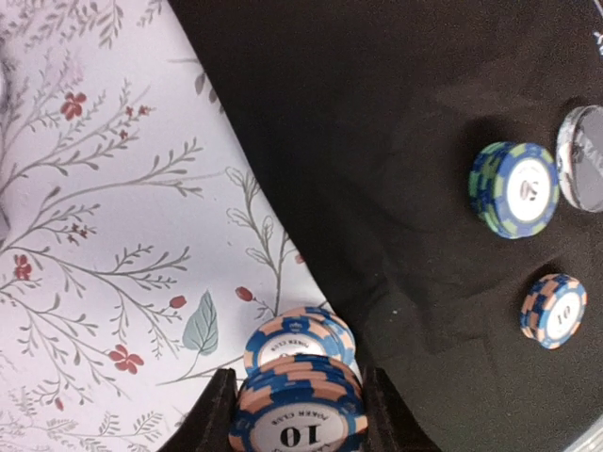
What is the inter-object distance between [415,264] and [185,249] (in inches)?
3.87

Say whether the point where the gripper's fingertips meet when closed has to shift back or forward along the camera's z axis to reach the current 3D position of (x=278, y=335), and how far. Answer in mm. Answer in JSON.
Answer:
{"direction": "forward", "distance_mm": 26}

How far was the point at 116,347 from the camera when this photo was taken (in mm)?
136

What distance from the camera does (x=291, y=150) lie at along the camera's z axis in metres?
0.12

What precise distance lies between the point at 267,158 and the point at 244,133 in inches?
0.51

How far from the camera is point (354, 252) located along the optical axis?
13.0 cm

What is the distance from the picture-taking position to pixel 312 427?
67mm

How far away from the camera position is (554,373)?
15.2 centimetres

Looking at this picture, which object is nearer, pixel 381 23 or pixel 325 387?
pixel 325 387

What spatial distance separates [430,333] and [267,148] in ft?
0.37

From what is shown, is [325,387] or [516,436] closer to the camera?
[325,387]

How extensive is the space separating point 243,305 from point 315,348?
0.120 feet

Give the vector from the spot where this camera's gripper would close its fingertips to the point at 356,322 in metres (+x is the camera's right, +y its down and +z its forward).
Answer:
(0.025, -0.007, 0.041)

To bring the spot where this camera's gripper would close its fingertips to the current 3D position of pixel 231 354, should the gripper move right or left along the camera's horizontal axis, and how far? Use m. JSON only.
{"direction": "left", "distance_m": 0.032}

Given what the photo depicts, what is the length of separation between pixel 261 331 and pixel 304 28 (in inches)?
4.78

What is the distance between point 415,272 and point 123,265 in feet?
0.42

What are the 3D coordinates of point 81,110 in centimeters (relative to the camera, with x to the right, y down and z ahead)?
(-9.8, -5.0, 11.6)

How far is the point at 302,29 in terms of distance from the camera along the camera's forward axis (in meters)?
0.11

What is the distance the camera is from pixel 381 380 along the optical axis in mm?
77

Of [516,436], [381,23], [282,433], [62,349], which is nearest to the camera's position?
[282,433]

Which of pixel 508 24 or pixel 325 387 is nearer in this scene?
pixel 325 387

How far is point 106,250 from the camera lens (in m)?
0.13

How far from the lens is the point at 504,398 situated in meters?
0.15

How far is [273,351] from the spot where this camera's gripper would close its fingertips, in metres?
0.03

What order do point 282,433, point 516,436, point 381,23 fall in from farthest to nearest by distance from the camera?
point 516,436, point 381,23, point 282,433

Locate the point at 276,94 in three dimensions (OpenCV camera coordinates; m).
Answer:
(-0.008, -0.048, 0.116)

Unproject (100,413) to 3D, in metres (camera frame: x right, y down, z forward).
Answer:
(-0.120, 0.116, 0.144)
